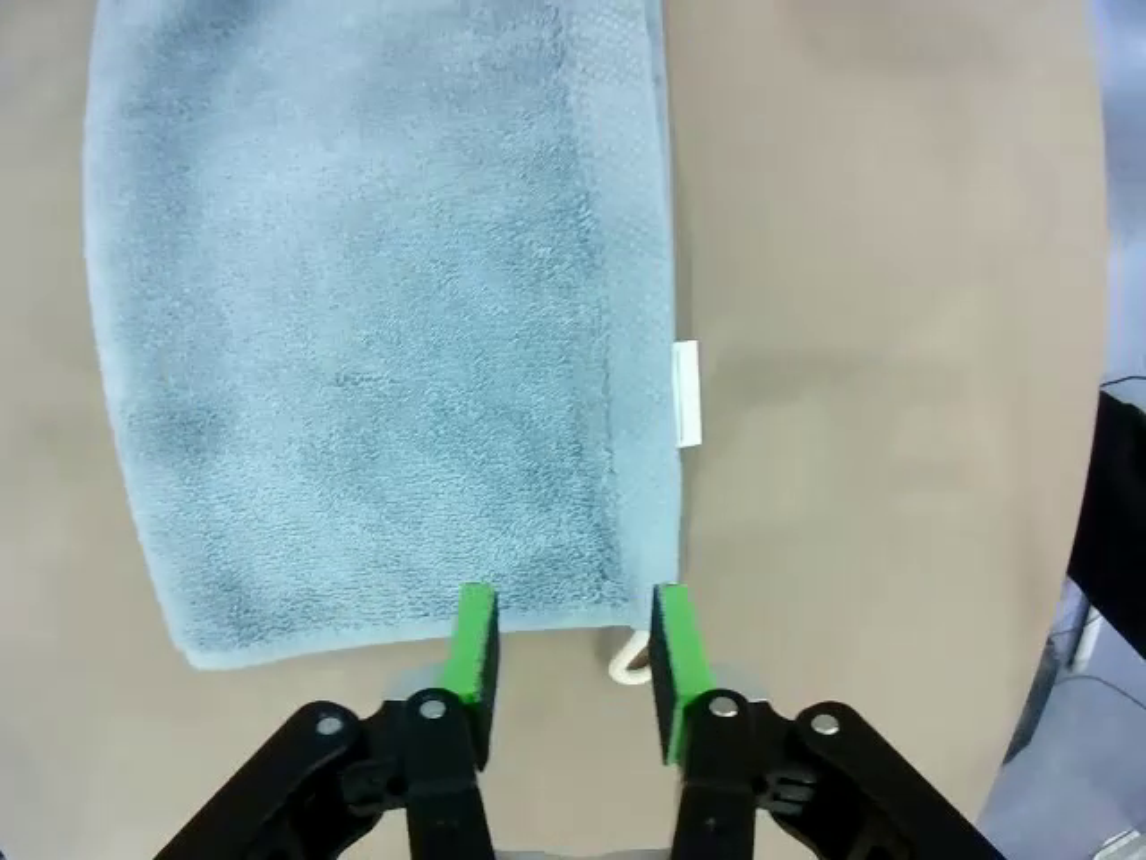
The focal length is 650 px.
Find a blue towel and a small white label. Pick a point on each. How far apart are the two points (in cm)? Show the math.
Blue towel: at (376, 219), depth ≈ 16.6 cm
Small white label: at (686, 357), depth ≈ 18.3 cm
Gap across the image ≈ 9.4 cm
Depth gap = 18.3 - 16.6 = 1.7 cm
Total distance = √(gap across the image² + depth gap²) = √(9.4² + 1.7²) = 9.6 cm
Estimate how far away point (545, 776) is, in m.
0.219
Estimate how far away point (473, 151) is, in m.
0.164
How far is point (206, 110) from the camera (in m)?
0.152
